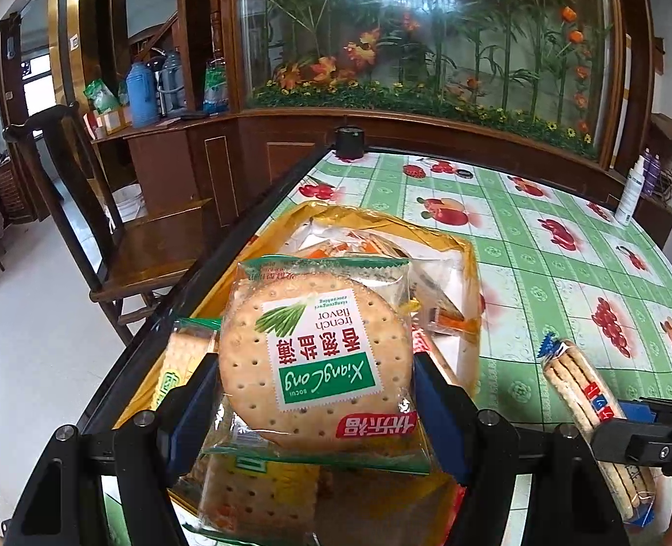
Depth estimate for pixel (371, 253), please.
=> Approximately 250 mm.
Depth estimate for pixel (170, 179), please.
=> Approximately 1287 mm.
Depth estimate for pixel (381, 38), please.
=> Approximately 947 mm.
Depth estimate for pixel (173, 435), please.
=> Approximately 63 mm.
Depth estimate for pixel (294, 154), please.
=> Approximately 1289 mm.
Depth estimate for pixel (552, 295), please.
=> Approximately 279 mm.
